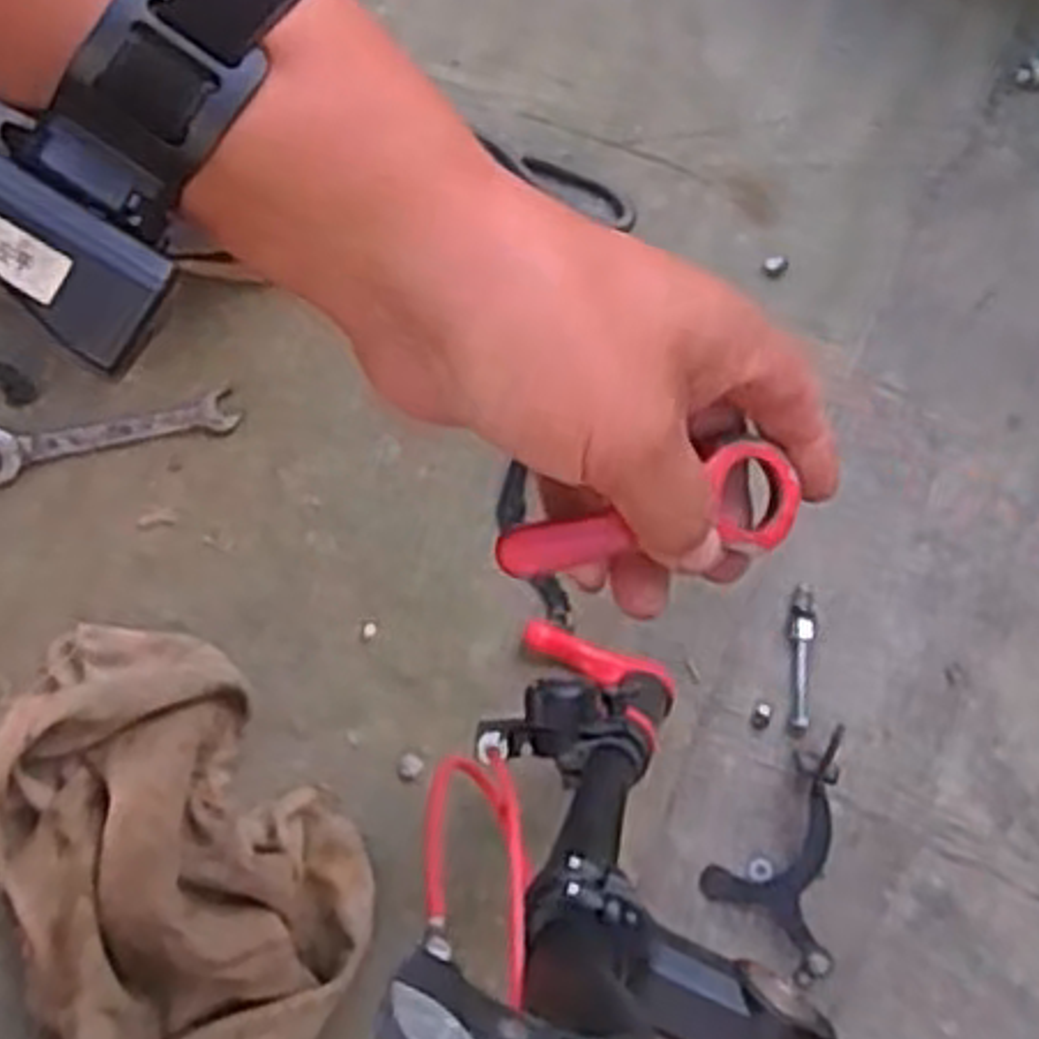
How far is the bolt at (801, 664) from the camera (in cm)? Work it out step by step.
Opposite edges: (801, 589), (800, 738)
True span ≈ 8.6 cm
Apparent span = √((801 - 800)² + (738 - 589)²) = 149 px
Focal length ≈ 1360 px
Distance from the camera = focal length · true span / apparent span = 1360 · 8.6 / 149 = 78.5 cm
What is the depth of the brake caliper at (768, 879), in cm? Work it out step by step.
Opposite edges: (833, 728), (821, 979)
True span ≈ 13.7 cm
Apparent span = √((833 - 821)² + (979 - 728)²) = 251 px
Distance from the camera = focal length · true span / apparent span = 1360 · 13.7 / 251 = 74.2 cm
